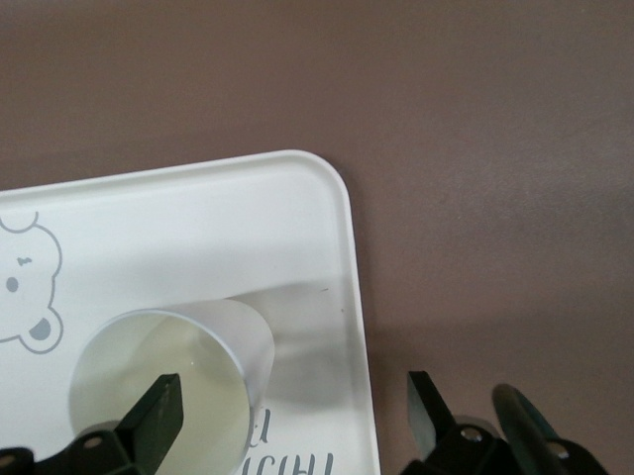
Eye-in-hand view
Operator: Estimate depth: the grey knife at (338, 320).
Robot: There isn't a grey knife in this view.
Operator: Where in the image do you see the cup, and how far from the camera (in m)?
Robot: (213, 396), 0.216 m
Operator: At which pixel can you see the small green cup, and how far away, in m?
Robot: I can't tell, because I don't see any small green cup.
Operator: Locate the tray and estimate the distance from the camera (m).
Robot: (198, 238), 0.230 m
